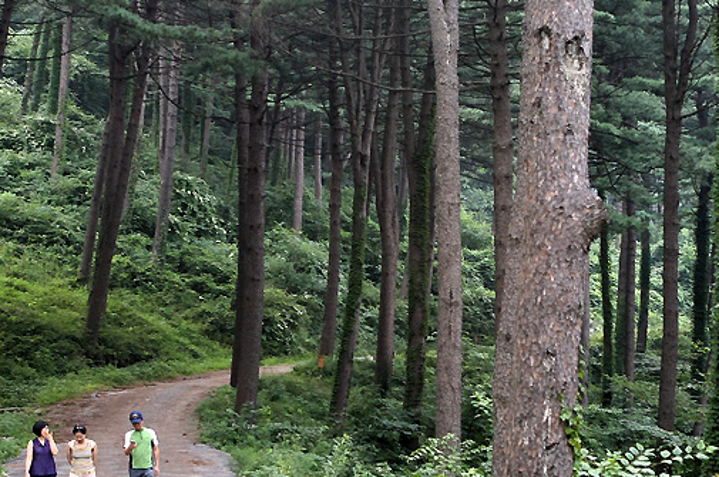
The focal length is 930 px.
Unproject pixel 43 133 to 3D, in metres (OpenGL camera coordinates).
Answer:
(-14.90, 4.97, -43.47)

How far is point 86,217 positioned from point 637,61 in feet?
74.1

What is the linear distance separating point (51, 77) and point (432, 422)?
110 ft

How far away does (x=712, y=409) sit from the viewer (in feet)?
51.0

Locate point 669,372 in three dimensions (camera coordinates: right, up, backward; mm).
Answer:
(6288, -2711, -19008)

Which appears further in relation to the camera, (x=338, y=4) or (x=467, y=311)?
(x=467, y=311)

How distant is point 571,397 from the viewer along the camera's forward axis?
21.6ft

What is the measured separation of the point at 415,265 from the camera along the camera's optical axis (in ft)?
65.0

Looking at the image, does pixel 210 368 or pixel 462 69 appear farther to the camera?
pixel 210 368

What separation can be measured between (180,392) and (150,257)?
12.1m

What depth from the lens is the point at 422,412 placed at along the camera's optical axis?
19.3m

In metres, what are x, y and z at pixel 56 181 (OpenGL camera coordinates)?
(-12.79, 2.40, -38.92)

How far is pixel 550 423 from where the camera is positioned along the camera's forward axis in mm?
6498

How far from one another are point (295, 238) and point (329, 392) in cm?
1745

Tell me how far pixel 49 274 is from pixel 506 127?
21.2m

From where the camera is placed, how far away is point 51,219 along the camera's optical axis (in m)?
35.8

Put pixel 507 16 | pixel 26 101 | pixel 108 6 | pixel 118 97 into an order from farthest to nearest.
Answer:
pixel 26 101 > pixel 118 97 > pixel 507 16 > pixel 108 6

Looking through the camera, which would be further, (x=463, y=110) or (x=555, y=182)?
(x=463, y=110)

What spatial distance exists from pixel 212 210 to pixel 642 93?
2440 cm

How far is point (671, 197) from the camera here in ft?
61.2

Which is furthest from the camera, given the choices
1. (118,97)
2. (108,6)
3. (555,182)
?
(118,97)

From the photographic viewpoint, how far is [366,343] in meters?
37.3

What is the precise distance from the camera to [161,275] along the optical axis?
35.4 meters
